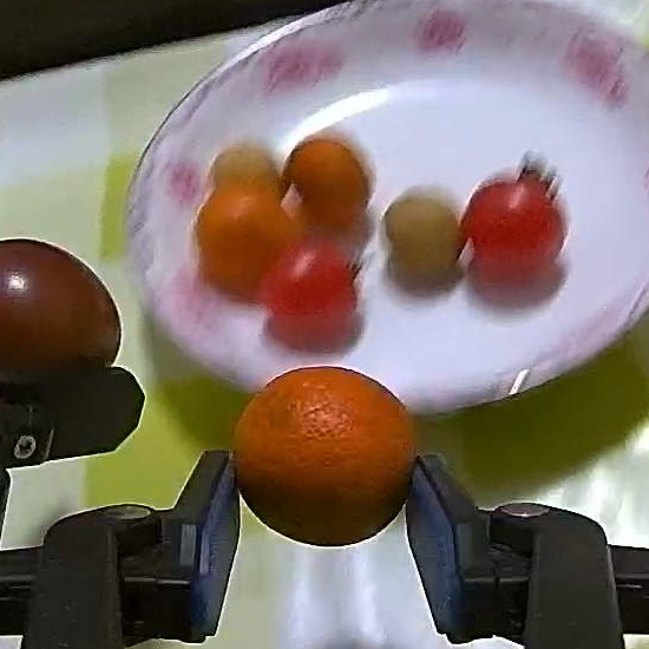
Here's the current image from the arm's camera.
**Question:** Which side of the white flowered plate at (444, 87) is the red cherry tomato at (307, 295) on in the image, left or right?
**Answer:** left

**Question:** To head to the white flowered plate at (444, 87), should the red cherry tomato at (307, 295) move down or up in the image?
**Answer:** up

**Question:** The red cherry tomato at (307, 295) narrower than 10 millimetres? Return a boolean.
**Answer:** false

